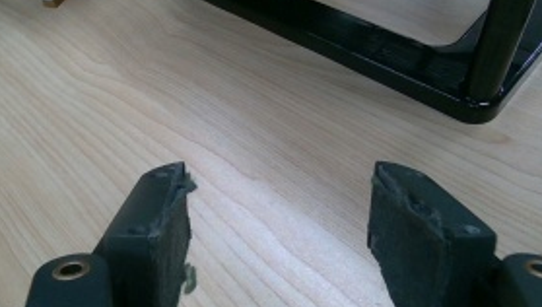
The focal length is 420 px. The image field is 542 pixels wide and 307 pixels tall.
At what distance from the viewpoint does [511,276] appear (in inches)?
2.61

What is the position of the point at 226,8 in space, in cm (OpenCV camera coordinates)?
(-3.3, -10.5, 31.0)

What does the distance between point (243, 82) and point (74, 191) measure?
0.121 m

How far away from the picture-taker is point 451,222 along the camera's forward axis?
76 mm

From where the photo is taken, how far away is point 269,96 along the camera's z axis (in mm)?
258

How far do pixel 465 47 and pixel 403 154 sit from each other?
72 mm

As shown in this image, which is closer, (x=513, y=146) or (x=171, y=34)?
(x=513, y=146)

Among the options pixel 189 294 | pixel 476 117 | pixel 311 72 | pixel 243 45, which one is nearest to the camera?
pixel 189 294

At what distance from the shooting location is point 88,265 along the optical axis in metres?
0.067

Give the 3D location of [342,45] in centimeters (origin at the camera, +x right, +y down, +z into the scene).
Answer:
(4.2, -6.4, 25.6)

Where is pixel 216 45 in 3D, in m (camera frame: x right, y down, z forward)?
(-0.038, -0.074, 0.292)

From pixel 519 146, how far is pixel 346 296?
0.114m

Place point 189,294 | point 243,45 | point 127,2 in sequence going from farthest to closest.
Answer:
point 127,2 → point 243,45 → point 189,294

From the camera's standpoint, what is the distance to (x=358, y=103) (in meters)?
0.244

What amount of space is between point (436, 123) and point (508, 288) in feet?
0.569

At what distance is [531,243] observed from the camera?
0.186 m

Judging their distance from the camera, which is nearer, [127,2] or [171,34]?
[171,34]

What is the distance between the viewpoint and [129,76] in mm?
288

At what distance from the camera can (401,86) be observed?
9.45 inches

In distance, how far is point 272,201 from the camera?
0.709ft

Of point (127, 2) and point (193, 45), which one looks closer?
point (193, 45)

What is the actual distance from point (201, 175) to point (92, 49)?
0.508ft

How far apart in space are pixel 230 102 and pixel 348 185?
0.092 meters
